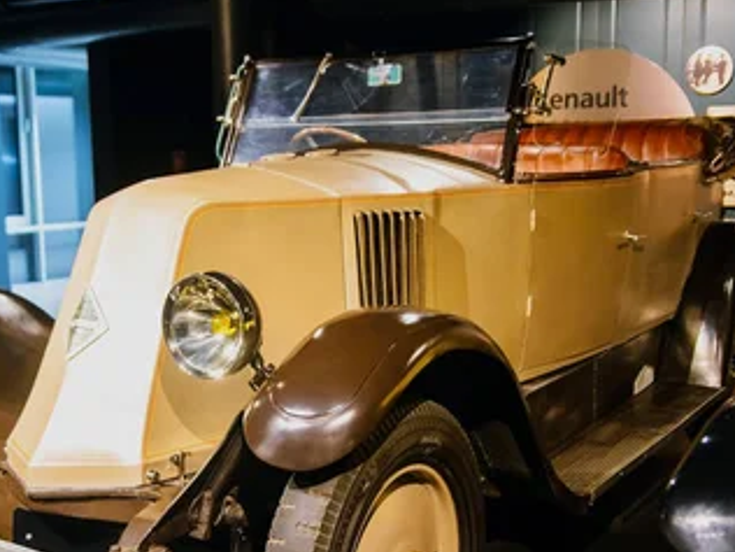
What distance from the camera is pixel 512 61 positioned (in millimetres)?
3725

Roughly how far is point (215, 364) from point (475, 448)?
1.01 meters

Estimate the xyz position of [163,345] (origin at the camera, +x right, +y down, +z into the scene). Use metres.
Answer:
(-0.53, 0.18, 2.71)

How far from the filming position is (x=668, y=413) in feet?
14.3

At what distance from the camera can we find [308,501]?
2348 millimetres

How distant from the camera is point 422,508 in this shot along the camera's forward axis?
9.02ft

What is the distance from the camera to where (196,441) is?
9.00ft

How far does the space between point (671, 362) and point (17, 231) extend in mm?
11077

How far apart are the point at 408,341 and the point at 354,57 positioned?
1.79 metres

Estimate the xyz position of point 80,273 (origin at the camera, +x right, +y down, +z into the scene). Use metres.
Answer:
(-0.83, -0.01, 3.00)

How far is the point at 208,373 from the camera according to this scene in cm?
249

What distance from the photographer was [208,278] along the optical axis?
251 cm

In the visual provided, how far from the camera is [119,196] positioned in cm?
302

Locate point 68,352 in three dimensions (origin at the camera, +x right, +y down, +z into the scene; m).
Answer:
(-0.83, 0.21, 2.87)

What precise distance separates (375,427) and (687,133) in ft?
11.9

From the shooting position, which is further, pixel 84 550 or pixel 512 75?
pixel 512 75

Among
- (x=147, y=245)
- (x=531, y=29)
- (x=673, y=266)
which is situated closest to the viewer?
(x=147, y=245)

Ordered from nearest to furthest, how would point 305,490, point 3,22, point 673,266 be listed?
point 305,490
point 673,266
point 3,22

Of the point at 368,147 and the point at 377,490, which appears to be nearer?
the point at 377,490

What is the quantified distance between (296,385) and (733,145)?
3996mm

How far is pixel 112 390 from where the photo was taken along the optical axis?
2718mm

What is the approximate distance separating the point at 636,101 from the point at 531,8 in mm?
1058

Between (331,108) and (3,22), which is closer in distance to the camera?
(331,108)
